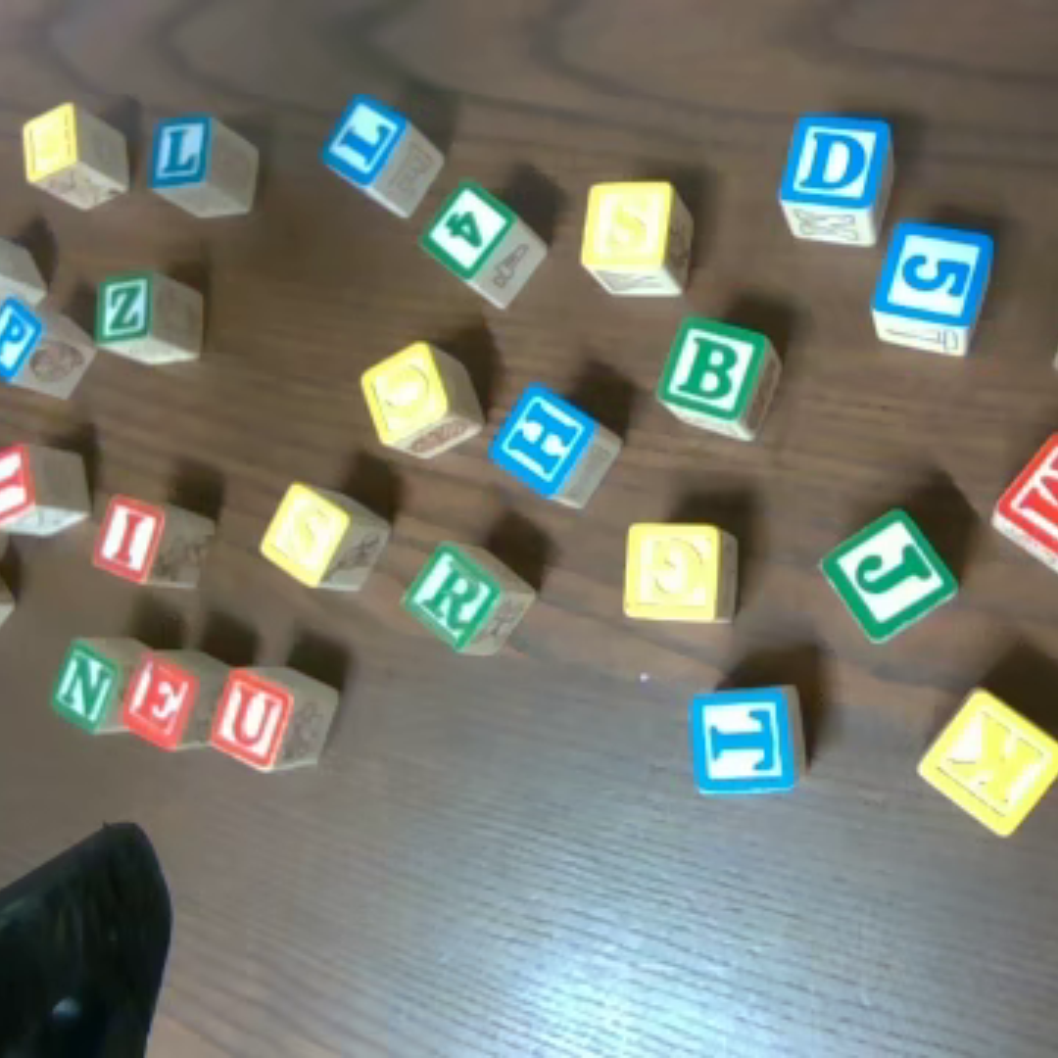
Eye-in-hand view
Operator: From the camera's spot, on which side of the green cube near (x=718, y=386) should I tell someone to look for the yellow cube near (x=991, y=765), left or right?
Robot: right
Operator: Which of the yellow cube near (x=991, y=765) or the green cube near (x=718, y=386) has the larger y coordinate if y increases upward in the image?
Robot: the green cube
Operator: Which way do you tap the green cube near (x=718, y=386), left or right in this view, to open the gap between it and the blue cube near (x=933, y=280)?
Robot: left
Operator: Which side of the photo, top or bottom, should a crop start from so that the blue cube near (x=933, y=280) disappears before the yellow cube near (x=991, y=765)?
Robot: top
